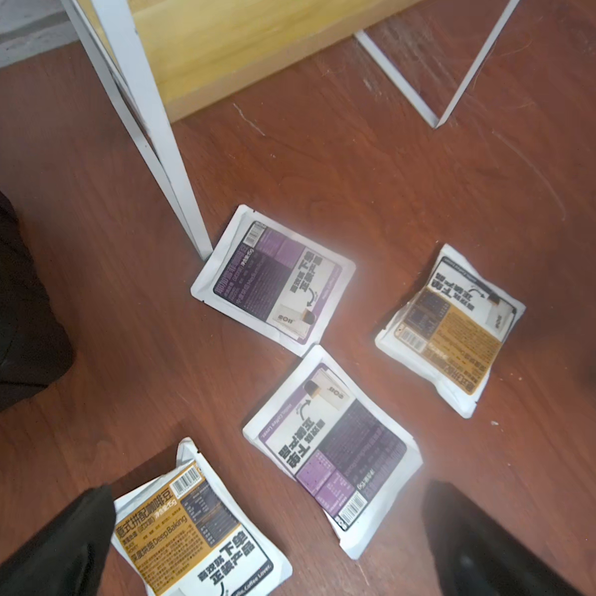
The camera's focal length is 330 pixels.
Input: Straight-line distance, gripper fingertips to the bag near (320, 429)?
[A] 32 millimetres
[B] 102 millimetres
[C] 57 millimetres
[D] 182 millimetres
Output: [D]
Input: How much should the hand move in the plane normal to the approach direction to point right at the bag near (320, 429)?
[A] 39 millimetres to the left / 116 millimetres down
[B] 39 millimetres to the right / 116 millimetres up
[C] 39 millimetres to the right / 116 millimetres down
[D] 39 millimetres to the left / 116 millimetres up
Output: [C]
